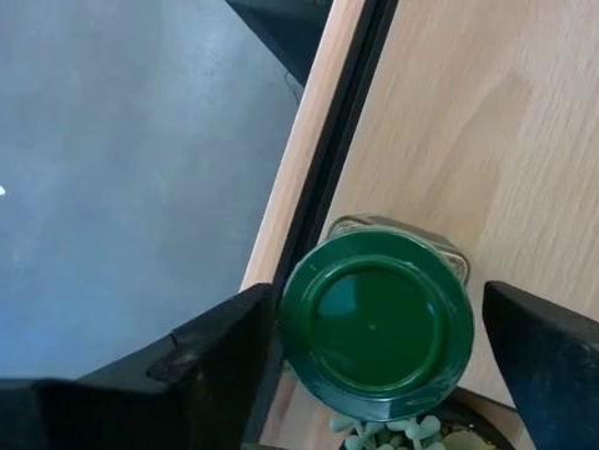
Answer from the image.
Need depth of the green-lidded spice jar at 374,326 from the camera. roughly 0.087 metres
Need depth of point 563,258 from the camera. roughly 0.172 metres
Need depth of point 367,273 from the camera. roughly 0.087 metres
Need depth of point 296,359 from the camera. roughly 0.093 metres
